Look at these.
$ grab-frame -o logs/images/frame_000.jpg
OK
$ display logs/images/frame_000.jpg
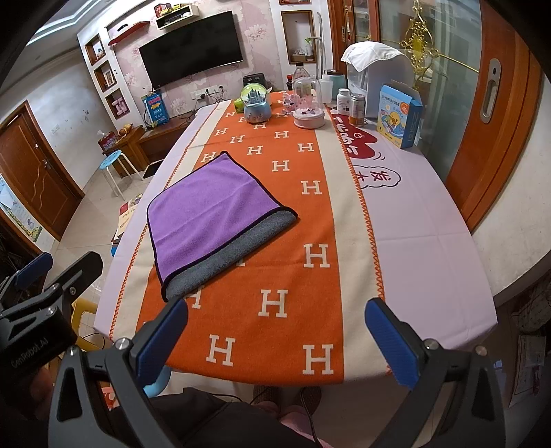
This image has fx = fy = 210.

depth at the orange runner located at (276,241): 392 millimetres
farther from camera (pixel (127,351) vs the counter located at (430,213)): The counter located at (430,213)
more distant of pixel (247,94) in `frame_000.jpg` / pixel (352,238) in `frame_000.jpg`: Pixel (247,94) in `frame_000.jpg`
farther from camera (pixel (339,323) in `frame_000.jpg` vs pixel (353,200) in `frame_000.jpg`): Pixel (353,200) in `frame_000.jpg`
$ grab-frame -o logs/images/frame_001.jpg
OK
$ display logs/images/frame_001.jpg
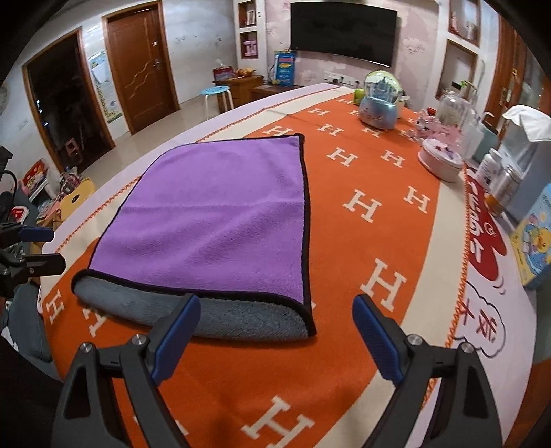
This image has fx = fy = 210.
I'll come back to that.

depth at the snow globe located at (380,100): 378 millimetres
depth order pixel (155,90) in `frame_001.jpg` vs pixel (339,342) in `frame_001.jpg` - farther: Pixel (155,90) in `frame_001.jpg`
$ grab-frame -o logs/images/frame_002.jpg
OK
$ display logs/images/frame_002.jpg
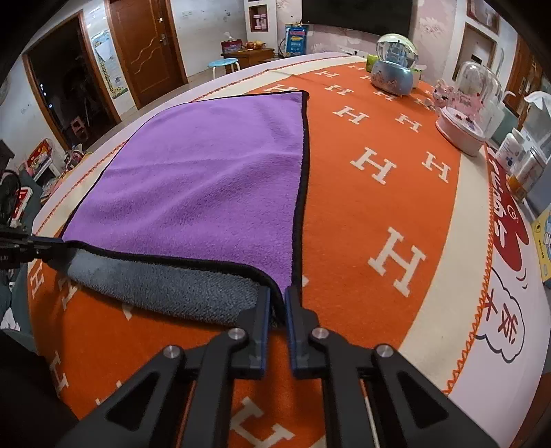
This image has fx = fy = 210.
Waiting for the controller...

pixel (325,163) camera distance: 208 millimetres
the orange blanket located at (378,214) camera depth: 175 millimetres
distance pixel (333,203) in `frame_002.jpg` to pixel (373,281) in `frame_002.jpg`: 76 millimetres
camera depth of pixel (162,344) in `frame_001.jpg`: 69 millimetres
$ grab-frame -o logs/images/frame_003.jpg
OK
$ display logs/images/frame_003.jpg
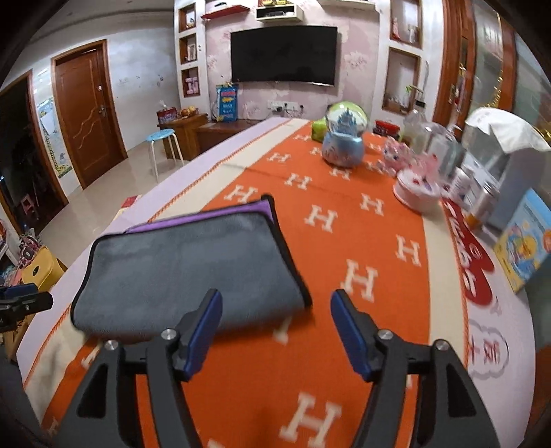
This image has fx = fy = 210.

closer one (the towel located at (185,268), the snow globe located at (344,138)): The towel
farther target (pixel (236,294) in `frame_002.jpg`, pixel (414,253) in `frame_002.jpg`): Pixel (414,253) in `frame_002.jpg`
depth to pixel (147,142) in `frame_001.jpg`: 2071 millimetres
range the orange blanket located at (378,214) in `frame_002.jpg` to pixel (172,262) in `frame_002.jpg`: 177 millimetres
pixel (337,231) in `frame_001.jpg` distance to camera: 241 millimetres
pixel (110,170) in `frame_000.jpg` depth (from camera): 2337 millimetres
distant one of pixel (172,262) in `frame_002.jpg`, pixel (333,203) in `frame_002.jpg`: Pixel (333,203) in `frame_002.jpg`
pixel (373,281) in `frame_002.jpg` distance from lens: 145 millimetres
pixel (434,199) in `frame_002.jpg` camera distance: 184 millimetres
